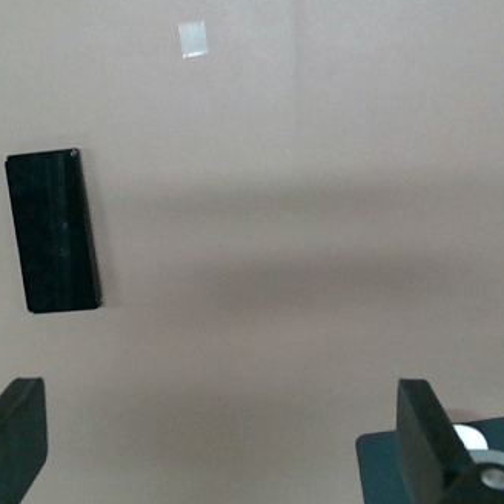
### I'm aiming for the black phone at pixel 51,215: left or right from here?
left

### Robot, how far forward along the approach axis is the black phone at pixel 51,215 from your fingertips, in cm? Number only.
40.1

